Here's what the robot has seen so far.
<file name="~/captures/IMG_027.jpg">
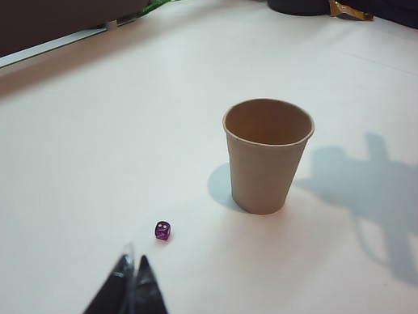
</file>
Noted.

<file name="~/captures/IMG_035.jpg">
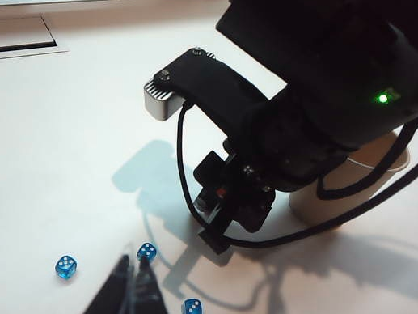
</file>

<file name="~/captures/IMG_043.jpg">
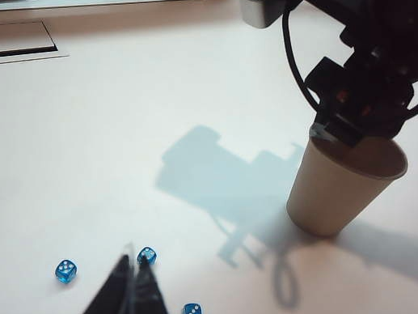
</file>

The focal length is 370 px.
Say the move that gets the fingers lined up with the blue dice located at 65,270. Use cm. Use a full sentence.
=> In the wrist camera view, aligning the jaws with the blue dice located at 65,270 takes a move of 6.7 cm left and 14.4 cm down.
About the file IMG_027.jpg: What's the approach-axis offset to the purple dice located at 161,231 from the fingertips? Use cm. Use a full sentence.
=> Looking down the gripper's axis, the fingertips are behind the purple dice located at 161,231 by 17.9 cm.
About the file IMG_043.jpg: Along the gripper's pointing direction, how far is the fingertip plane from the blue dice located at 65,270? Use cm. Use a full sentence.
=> In the gripper's forward direction, the gap from the tips to the blue dice located at 65,270 measures 11.7 cm.
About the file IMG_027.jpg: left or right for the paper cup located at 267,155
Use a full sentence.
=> In the photo, the paper cup located at 267,155 is found to the right of the gripper.
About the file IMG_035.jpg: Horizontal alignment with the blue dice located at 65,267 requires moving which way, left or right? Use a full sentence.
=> The blue dice located at 65,267 is positioned to the gripper's left.
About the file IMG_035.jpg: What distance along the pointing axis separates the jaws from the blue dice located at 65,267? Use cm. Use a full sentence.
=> Measured along the approach axis, the fingertips are short of the blue dice located at 65,267 by 11.7 cm.
